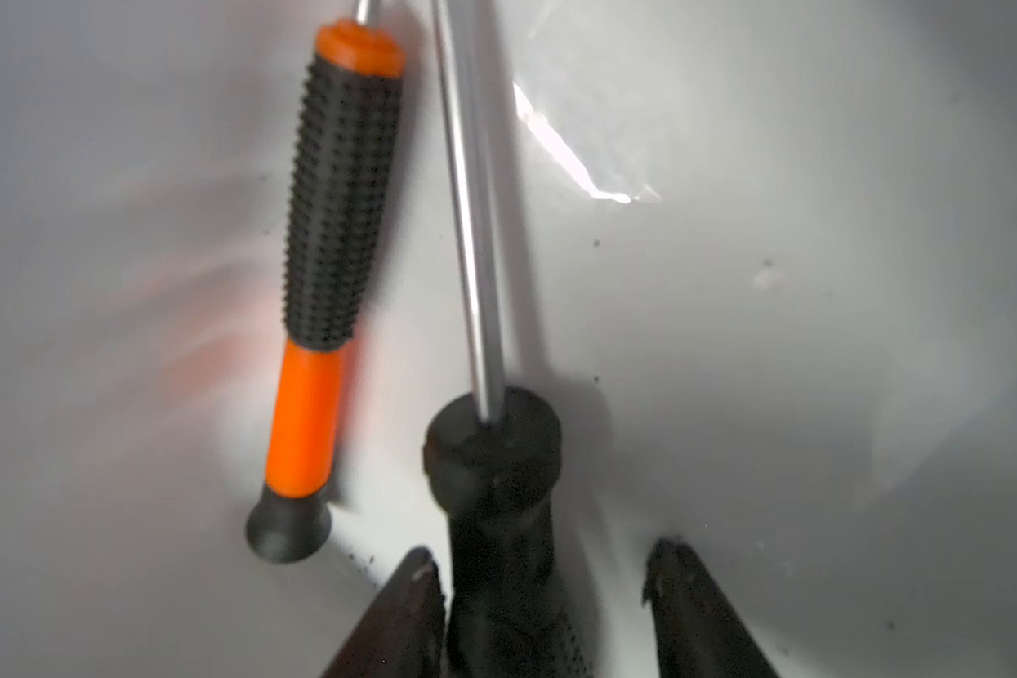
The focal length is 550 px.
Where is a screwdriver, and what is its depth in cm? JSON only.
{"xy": [358, 57], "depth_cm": 7.3}
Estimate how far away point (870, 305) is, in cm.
7.8
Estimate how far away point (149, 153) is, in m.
0.072
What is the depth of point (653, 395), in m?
0.091
